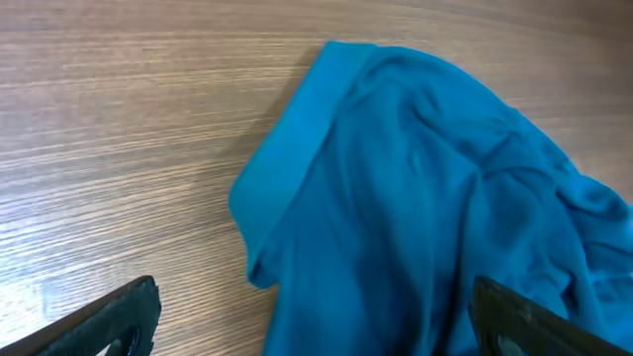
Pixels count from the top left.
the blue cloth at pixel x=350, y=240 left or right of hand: right
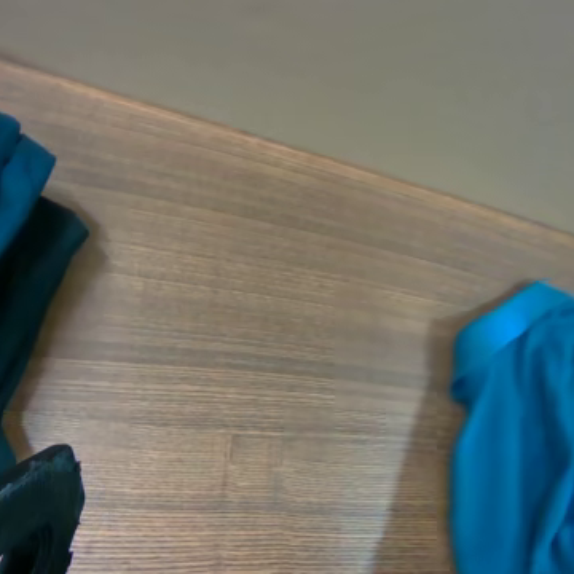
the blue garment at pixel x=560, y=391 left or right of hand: right
